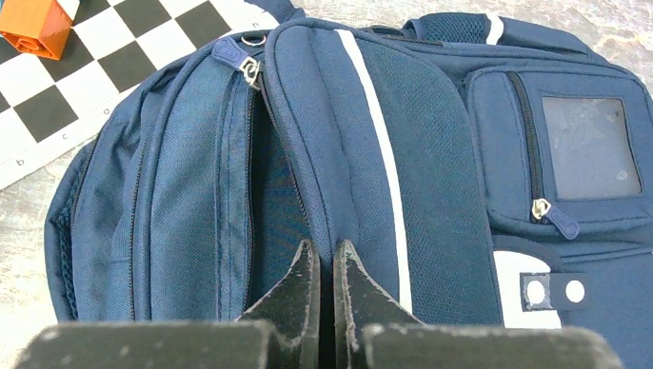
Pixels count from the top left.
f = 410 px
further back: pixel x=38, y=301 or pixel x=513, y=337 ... pixel x=38, y=301
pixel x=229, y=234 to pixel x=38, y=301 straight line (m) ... 0.208
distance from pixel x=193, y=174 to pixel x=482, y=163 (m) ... 0.181
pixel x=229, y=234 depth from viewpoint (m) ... 0.197
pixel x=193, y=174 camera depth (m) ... 0.194
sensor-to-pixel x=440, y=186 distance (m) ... 0.224
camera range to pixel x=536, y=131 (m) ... 0.284
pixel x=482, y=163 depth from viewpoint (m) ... 0.269
